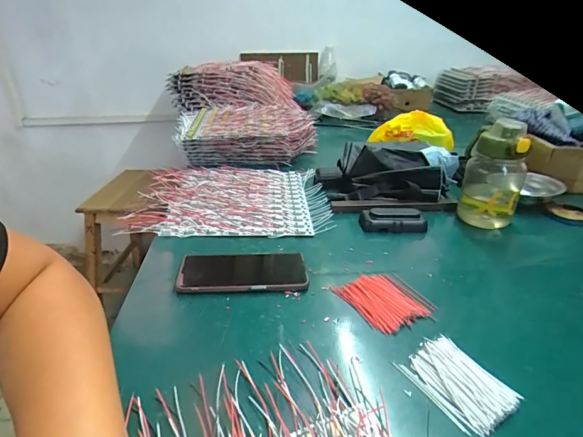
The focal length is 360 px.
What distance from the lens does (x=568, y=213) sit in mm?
611

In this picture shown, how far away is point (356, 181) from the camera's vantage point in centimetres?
69.6

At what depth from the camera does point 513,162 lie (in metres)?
0.566

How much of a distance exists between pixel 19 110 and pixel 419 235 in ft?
5.079

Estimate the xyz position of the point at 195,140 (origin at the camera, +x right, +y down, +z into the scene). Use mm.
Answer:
(-225, -182, 848)

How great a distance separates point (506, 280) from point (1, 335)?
1.749 ft

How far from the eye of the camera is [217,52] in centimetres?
129.7

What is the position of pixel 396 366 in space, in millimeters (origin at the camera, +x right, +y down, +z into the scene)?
(103, 146, 356)

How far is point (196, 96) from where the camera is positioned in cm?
117.4

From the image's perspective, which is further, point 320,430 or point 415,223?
point 415,223

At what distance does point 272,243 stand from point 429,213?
0.288 metres

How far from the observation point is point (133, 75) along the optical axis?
1364 millimetres

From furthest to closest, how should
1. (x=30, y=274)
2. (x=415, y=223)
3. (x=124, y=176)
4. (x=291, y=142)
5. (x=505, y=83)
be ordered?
(x=124, y=176), (x=505, y=83), (x=291, y=142), (x=415, y=223), (x=30, y=274)

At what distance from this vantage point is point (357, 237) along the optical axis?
58.5 cm

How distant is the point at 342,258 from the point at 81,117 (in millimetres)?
1360

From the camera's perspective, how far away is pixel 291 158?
0.855 m

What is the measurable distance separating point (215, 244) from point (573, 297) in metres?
0.480

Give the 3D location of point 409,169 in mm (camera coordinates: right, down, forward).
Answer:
(220, -90, 675)

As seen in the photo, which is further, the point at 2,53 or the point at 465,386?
the point at 2,53

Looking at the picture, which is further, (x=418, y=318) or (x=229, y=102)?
(x=229, y=102)

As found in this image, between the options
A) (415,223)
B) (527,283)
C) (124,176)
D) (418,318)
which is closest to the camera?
(418,318)

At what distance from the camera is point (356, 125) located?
1.170 m

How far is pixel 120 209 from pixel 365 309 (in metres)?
0.952
